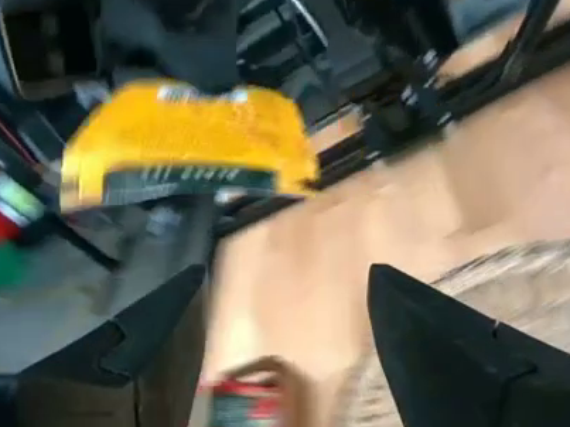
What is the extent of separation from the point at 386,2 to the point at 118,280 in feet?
8.397

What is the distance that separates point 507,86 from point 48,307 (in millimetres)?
3547

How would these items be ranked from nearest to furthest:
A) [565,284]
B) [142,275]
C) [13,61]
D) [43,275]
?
[13,61], [565,284], [142,275], [43,275]

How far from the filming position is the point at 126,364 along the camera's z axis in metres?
0.060

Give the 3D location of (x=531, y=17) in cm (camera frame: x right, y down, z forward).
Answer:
(29.2, -23.4, 55.9)

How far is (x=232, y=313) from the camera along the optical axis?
659mm

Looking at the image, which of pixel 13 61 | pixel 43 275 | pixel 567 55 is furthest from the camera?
pixel 43 275

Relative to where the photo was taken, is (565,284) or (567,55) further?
(567,55)

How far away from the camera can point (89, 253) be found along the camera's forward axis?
119.68 inches

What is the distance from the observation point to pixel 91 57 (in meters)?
0.228

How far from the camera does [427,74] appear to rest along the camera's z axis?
697 mm

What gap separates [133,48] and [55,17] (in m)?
0.044

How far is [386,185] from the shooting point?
64.1cm

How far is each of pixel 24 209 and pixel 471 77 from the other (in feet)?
7.656

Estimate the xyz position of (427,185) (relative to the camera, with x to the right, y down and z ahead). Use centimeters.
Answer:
(18.0, -3.5, 59.4)

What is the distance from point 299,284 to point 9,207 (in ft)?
7.384

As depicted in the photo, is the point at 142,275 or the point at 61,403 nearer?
the point at 61,403

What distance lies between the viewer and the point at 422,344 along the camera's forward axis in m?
0.080

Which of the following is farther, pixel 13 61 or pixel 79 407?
pixel 13 61

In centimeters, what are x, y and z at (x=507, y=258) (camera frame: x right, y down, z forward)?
(21.4, 4.3, 46.0)

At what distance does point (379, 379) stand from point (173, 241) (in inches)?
99.27

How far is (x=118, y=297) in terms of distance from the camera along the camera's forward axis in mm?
2779

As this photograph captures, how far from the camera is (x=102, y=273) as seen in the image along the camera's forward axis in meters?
3.173
